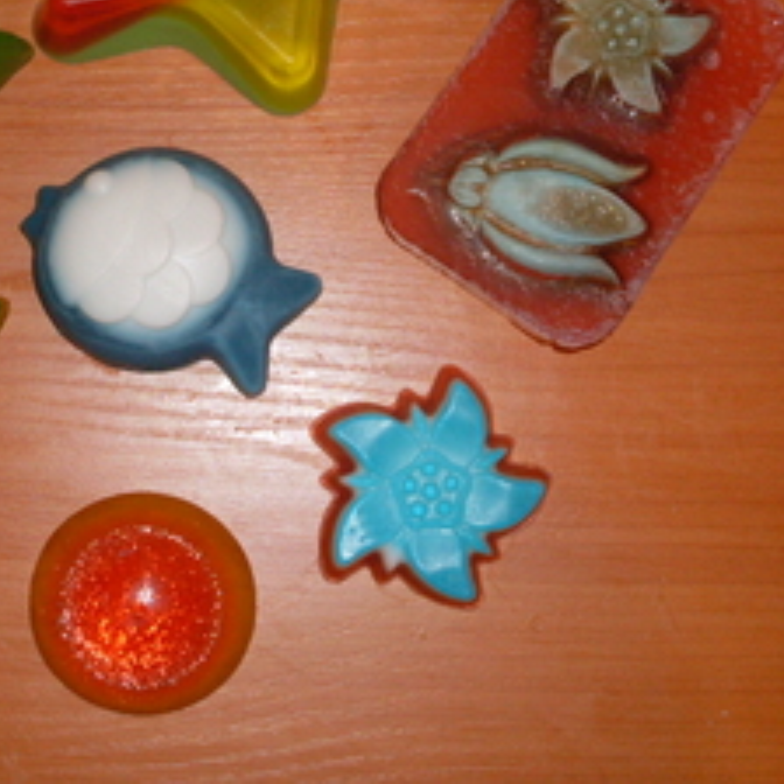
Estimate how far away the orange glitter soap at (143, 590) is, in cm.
38.5
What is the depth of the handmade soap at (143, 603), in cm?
38.5
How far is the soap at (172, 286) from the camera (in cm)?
39.7
